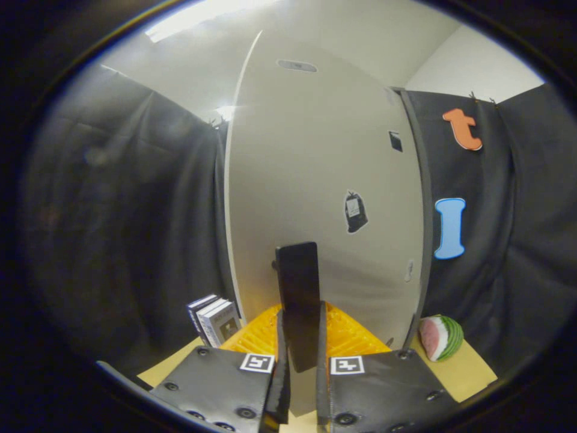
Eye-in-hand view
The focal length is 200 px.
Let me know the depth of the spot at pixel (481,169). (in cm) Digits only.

55.3

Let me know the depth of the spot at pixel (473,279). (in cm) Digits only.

58.5

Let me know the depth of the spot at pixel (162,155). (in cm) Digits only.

78.3

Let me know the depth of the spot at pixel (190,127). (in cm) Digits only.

93.1

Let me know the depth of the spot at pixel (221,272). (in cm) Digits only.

103.3

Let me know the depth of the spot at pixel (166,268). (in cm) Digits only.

75.7

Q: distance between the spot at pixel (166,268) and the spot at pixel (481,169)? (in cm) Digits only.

155.4

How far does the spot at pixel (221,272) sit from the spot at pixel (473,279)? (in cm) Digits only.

135.1

